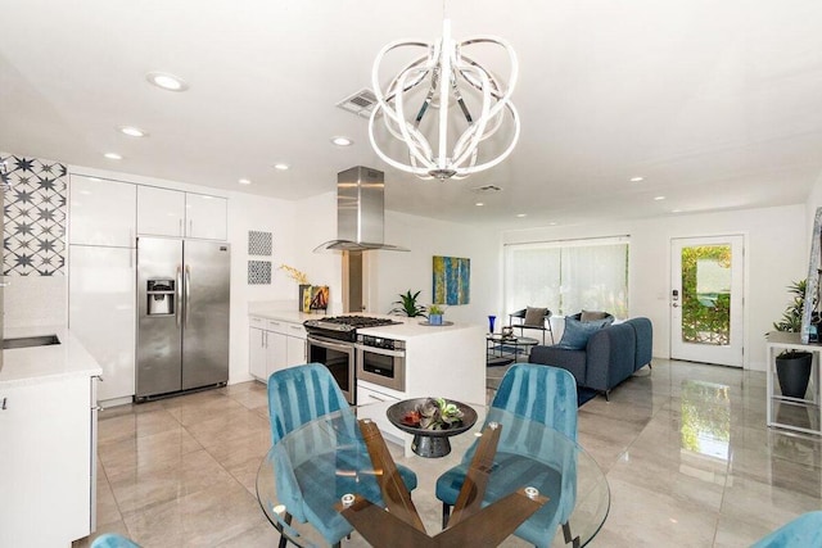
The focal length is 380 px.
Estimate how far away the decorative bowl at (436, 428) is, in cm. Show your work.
Edges: (386, 416), (477, 416)
True size: about 37.5 cm
Size in the image = 477 - 386 = 91 px
Distance from the camera = focal length * true size / size in the image = 380 * 37.5 / 91 = 156.6 cm
